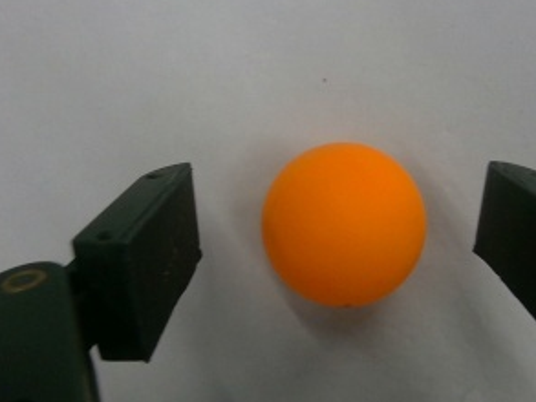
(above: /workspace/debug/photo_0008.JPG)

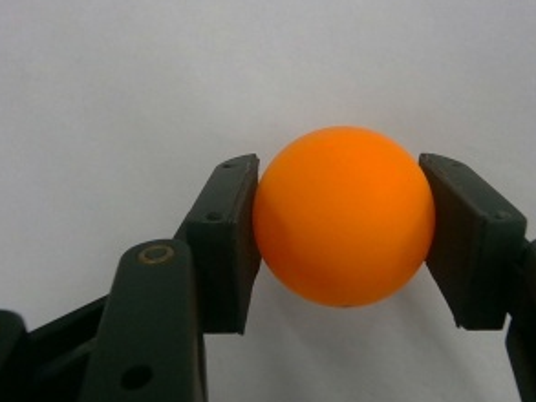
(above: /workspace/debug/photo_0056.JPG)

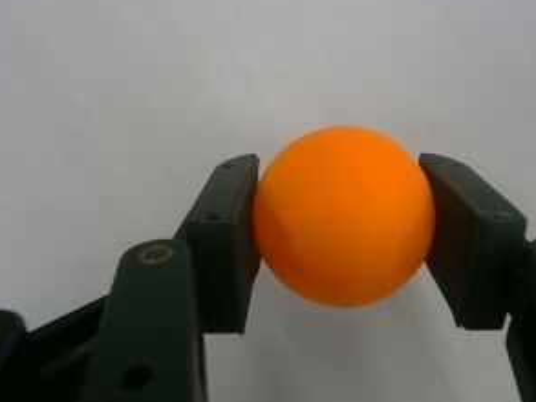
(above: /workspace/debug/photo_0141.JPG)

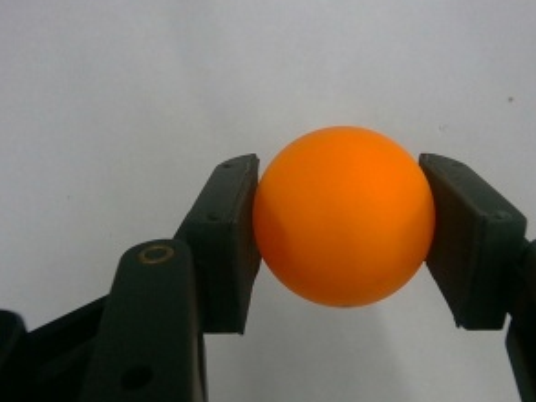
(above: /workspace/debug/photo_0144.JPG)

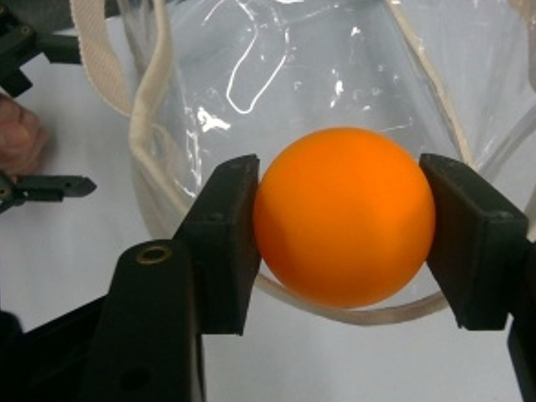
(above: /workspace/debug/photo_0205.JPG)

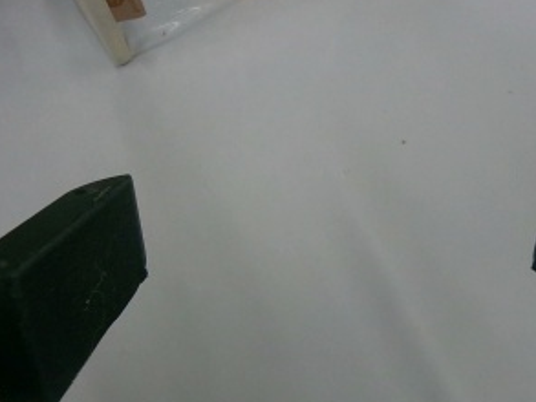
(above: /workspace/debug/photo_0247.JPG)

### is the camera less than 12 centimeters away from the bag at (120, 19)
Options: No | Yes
No

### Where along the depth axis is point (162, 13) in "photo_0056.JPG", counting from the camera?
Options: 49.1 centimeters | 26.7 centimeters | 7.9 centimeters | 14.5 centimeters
14.5 centimeters

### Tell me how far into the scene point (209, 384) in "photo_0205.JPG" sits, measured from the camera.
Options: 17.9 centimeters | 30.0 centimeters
30.0 centimeters

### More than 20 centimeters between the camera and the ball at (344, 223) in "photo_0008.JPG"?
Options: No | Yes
No

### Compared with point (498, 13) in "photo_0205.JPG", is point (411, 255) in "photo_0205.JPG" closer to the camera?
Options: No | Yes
Yes

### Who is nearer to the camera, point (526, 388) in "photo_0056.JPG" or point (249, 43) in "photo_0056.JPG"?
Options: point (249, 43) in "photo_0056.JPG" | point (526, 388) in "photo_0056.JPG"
point (526, 388) in "photo_0056.JPG"

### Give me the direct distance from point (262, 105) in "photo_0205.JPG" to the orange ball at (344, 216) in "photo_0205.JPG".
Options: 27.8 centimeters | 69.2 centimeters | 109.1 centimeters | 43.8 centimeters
27.8 centimeters

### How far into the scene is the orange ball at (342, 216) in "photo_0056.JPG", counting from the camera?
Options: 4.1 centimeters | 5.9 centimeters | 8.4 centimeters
8.4 centimeters

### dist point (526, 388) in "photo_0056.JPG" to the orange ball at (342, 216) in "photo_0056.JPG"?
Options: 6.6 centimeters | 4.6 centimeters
4.6 centimeters

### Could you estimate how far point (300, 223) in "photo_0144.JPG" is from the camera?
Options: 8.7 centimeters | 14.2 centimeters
8.7 centimeters

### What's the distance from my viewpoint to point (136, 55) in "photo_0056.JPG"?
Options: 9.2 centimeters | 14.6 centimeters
14.6 centimeters

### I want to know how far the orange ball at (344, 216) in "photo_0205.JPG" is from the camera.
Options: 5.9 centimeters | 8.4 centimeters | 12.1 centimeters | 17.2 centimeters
8.4 centimeters

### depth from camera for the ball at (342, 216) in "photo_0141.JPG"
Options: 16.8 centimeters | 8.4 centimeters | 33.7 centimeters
8.4 centimeters

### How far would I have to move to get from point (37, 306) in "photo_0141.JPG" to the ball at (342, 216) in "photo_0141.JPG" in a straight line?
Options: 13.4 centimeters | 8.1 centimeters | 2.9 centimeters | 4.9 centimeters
13.4 centimeters

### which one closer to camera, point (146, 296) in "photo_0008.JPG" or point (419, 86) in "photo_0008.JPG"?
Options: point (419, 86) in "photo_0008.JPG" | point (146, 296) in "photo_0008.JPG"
point (146, 296) in "photo_0008.JPG"

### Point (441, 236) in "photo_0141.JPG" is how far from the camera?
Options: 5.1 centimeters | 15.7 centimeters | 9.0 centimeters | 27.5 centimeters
9.0 centimeters

